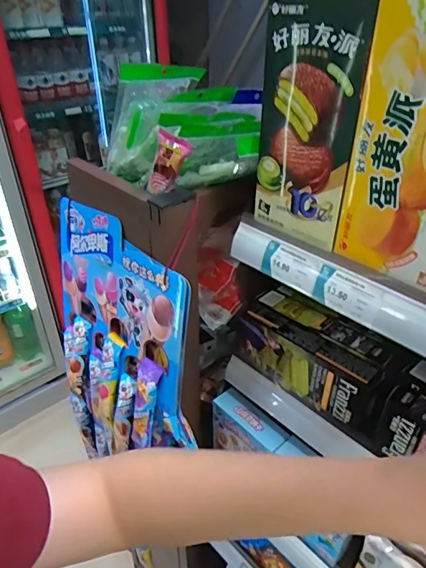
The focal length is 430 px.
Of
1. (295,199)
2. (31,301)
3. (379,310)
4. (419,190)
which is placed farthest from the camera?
(31,301)

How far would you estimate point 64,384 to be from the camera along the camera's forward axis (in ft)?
5.980

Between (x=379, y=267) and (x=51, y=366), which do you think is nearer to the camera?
(x=379, y=267)

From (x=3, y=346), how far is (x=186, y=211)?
1.529 meters

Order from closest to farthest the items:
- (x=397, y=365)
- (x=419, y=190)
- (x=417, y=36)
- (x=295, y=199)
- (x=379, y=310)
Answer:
(x=417, y=36) → (x=419, y=190) → (x=379, y=310) → (x=295, y=199) → (x=397, y=365)

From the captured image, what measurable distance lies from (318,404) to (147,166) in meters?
0.390

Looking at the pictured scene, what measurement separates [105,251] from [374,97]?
38.6 centimetres

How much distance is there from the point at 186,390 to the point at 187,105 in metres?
0.417

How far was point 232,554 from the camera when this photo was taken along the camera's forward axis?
0.810 meters

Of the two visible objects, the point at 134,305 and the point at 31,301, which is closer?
the point at 134,305

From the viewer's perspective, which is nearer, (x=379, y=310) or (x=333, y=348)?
(x=379, y=310)

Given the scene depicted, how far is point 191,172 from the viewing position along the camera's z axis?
52.8 cm

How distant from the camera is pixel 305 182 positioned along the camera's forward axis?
1.457 feet

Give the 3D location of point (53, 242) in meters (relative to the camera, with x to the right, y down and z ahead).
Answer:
(-0.564, -0.148, 1.516)

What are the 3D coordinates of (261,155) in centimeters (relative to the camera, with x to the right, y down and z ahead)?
(5.4, -14.2, 47.7)

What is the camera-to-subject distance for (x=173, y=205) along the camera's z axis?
0.478 meters

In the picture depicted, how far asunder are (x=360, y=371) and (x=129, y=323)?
11.86 inches

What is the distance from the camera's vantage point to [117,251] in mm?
579

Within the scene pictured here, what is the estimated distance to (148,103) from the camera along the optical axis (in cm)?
57.4

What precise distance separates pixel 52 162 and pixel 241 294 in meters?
1.136

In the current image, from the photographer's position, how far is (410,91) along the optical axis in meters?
0.342

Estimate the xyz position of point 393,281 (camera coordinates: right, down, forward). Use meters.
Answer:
(0.177, -0.002, 0.420)

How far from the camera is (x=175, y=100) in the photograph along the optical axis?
516 mm
